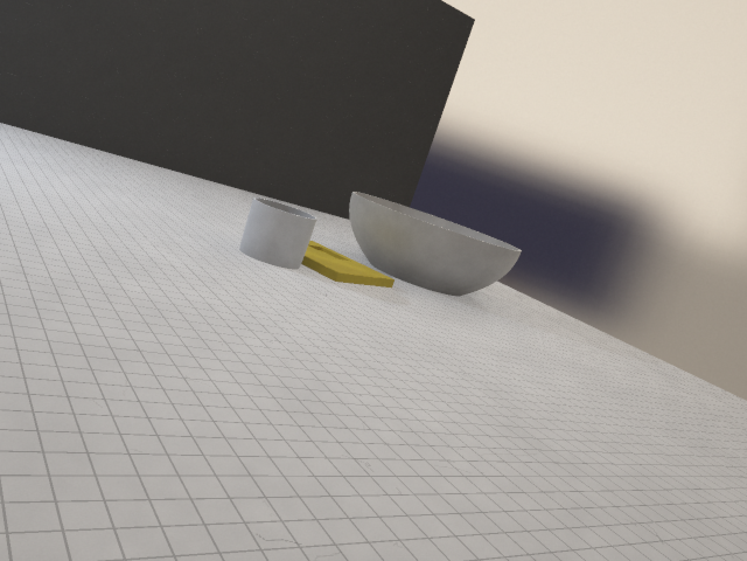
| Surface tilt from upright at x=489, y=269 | 24° |
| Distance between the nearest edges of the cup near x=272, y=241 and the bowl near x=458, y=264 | 13.4 cm |
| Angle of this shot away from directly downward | 81° |
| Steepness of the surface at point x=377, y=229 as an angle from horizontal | 67° |
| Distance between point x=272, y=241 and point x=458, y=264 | 26.9 cm |
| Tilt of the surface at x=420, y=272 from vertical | 45° |
